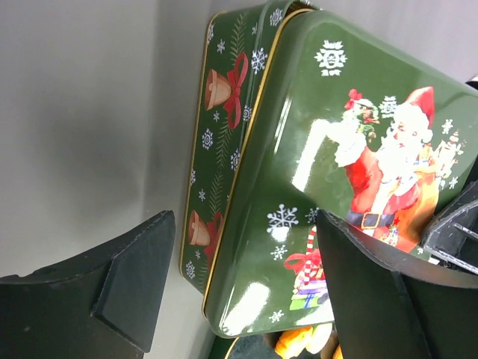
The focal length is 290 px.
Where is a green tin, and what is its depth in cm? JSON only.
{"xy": [357, 132], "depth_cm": 14.3}
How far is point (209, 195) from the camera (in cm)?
16.0
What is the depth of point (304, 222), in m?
0.148
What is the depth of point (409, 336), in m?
0.066
